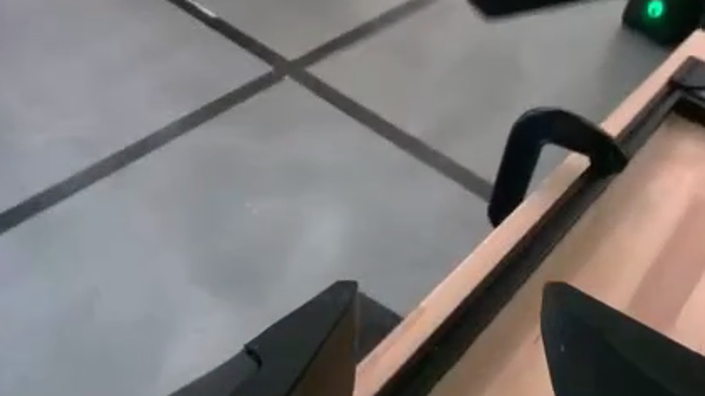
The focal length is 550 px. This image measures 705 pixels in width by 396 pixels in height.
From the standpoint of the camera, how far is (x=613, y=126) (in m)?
0.482

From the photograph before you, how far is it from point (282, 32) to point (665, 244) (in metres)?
2.063

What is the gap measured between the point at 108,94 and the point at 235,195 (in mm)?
674

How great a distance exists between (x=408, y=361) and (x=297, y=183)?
135.0 cm

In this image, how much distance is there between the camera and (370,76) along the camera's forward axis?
2.067 metres

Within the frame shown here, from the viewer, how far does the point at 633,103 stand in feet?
1.671

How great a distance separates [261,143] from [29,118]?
0.742 m

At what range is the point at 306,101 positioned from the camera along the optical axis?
194.2 centimetres

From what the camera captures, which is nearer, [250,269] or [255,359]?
[255,359]

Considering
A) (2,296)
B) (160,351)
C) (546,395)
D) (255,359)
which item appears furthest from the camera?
(2,296)

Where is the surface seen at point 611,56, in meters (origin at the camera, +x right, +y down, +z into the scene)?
(1.092, -0.599, 2.197)

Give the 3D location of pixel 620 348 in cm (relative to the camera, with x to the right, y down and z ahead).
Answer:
(3.8, 2.1, 7.3)

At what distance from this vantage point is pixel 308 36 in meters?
2.255

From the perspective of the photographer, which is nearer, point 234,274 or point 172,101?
point 234,274

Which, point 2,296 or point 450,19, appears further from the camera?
point 450,19

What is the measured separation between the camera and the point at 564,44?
7.416 feet

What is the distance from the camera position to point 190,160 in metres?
1.724

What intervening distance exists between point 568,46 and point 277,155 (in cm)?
135.7

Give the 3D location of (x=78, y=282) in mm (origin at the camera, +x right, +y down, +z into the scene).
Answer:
(-674, 211, 1410)

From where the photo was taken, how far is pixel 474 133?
1.846m

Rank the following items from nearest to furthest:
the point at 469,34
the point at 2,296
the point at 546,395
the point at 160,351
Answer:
the point at 546,395
the point at 160,351
the point at 2,296
the point at 469,34

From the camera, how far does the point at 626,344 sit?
7.3 cm

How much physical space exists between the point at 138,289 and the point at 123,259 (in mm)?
109
